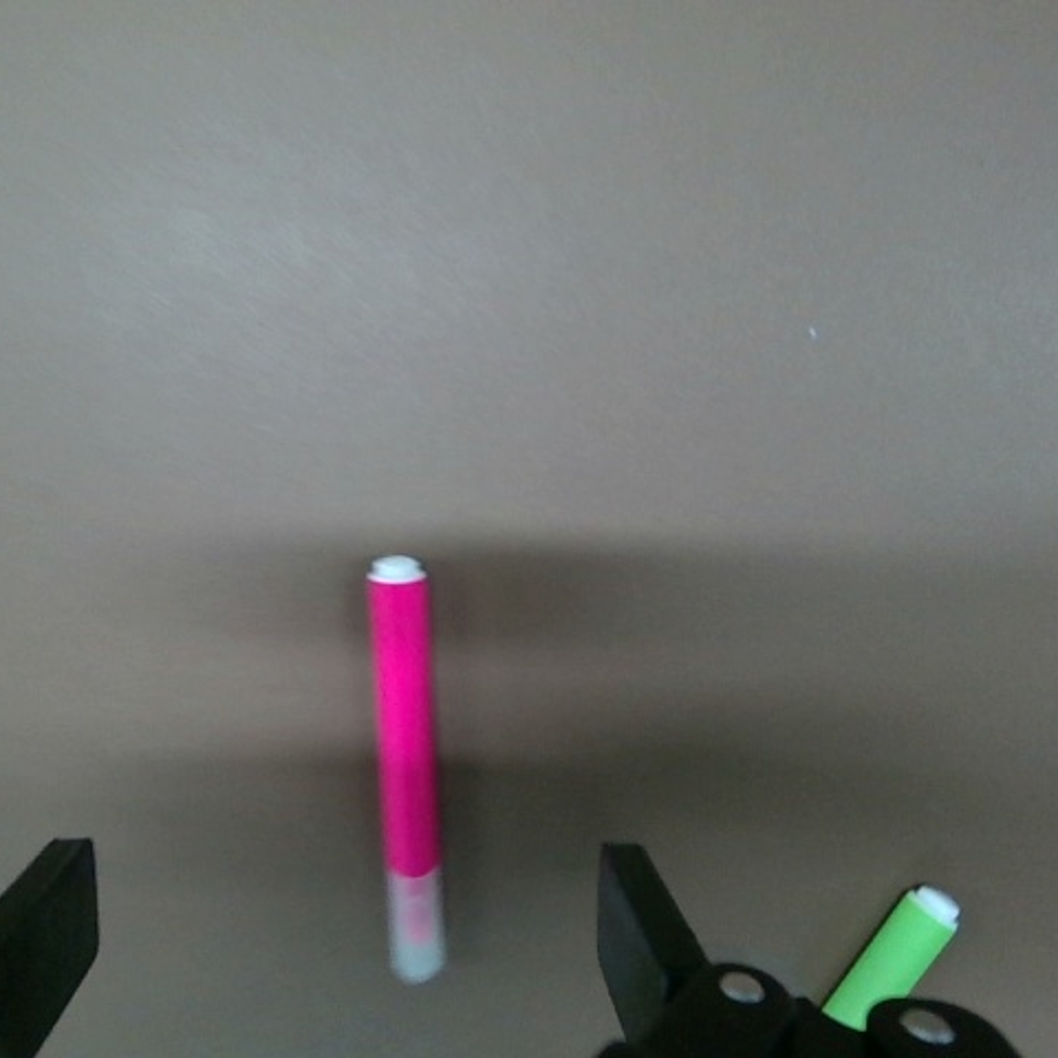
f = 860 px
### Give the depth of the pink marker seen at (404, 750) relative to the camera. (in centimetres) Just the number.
23.7

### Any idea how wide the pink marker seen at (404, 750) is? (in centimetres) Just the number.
1.5

